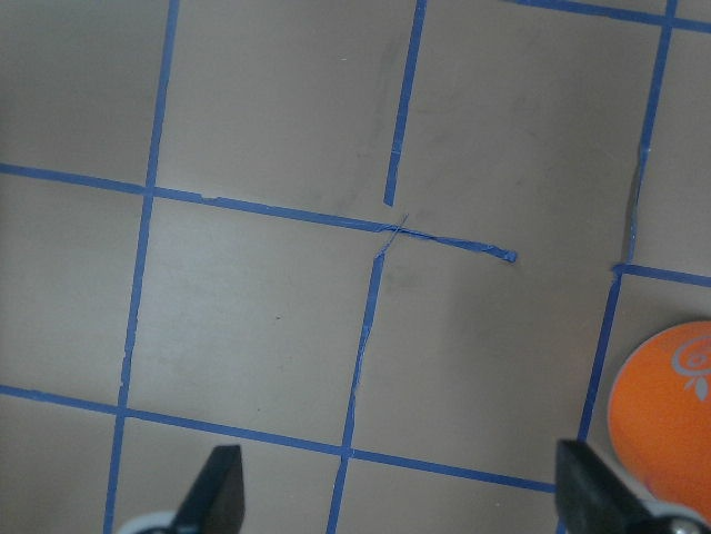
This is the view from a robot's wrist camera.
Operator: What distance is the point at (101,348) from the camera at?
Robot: 54.8cm.
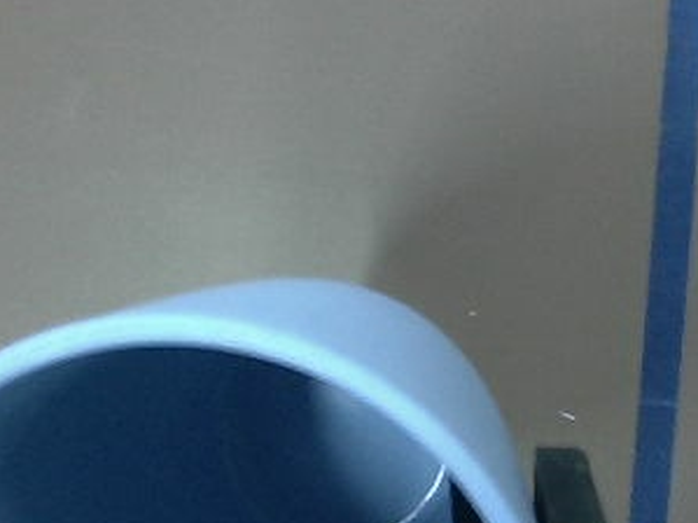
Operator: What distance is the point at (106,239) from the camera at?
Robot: 29.3cm.
